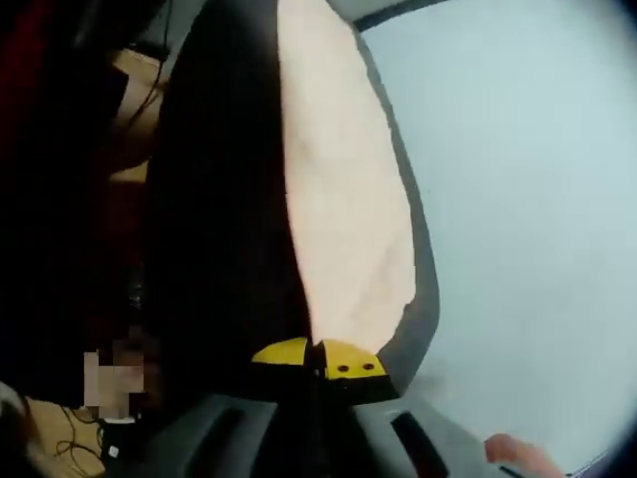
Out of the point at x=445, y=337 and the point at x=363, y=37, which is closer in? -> The point at x=445, y=337.
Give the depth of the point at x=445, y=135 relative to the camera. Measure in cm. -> About 62.7 centimetres.
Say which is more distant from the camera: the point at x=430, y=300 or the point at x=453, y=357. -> The point at x=453, y=357.
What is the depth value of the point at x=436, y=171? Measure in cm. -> About 65.1 centimetres.
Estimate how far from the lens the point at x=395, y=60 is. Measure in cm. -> About 71.5 centimetres.
